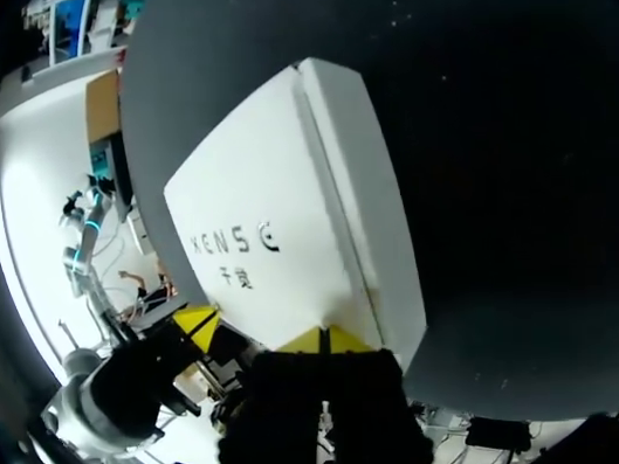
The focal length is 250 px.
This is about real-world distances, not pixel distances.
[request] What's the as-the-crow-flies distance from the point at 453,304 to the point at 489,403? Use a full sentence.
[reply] Measured in 3D, the distance from the point at 453,304 to the point at 489,403 is 0.101 metres.
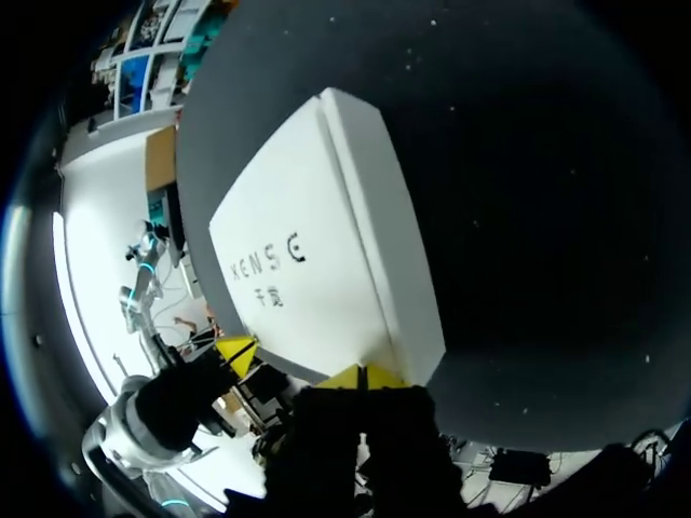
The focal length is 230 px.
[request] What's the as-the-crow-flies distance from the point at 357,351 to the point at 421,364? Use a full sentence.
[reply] Measured in 3D, the distance from the point at 357,351 to the point at 421,364 is 0.031 metres.
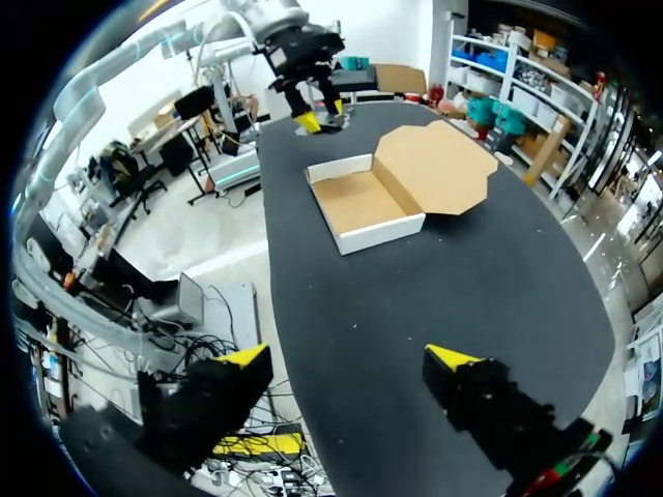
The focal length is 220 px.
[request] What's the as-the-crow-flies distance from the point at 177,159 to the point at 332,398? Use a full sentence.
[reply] Measured in 3D, the distance from the point at 177,159 to the point at 332,398 is 3.200 metres.
